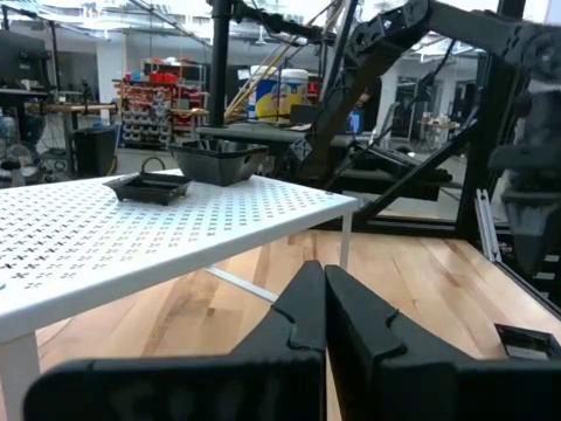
[request] Camera-to-spot at (x=25, y=232) range?
(A) 1.11 m (B) 0.53 m (C) 2.32 m (D) 0.25 m
[reply] (D)
[request] Taking 6.4 m as the threshold, is the spot at (x=172, y=63) beyond it from the camera?
(A) Yes (B) No
[reply] (B)
[request] What's the 3D distance the spot at (x=172, y=63) to the spot at (x=422, y=108)?
(A) 2.45 m (B) 5.11 m
[reply] (A)
[request] Given the spot at (x=447, y=114) and the spot at (x=233, y=212), return the one farther from the camera.
(A) the spot at (x=233, y=212) (B) the spot at (x=447, y=114)
[reply] (B)
